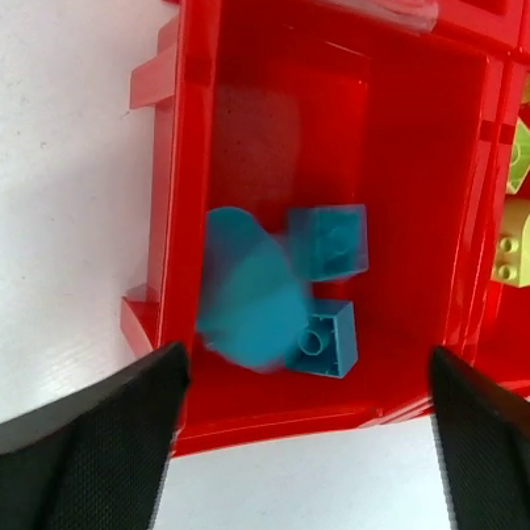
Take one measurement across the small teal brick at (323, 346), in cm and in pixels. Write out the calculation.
Real size ≈ 3.4 cm
Endpoints: (320, 373), (330, 301)
Size in the image = √((330 - 320)² + (373 - 301)²) = 73 px
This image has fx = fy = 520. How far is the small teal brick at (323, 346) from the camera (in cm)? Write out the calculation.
Depth = focal length · real size / size in the image = 520 · 3.4 / 73 = 24.2 cm
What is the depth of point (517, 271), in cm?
28.8
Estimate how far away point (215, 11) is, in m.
0.14
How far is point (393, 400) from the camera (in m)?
0.23
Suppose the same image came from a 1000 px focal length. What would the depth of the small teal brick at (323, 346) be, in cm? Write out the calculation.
Depth = focal length · real size / size in the image = 1000 · 3.4 / 73 = 46.6 cm
